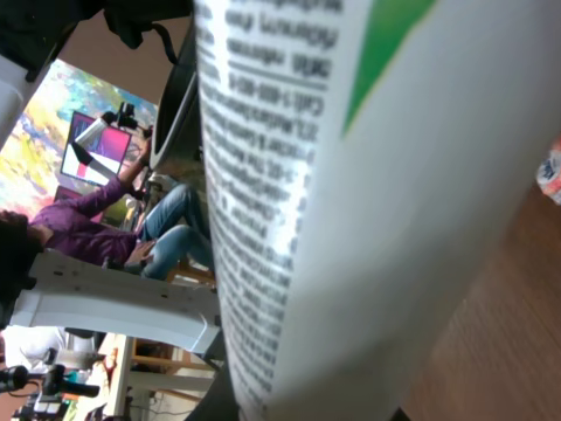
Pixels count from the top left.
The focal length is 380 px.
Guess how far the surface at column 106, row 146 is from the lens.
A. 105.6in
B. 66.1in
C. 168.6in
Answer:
A
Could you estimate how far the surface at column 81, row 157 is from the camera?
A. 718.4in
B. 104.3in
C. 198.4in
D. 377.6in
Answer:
B
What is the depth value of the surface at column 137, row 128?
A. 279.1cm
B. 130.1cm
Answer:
A
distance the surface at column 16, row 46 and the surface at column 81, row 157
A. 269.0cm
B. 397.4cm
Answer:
A
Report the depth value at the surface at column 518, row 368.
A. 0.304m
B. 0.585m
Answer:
A
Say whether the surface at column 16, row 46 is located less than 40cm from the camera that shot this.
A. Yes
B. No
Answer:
A
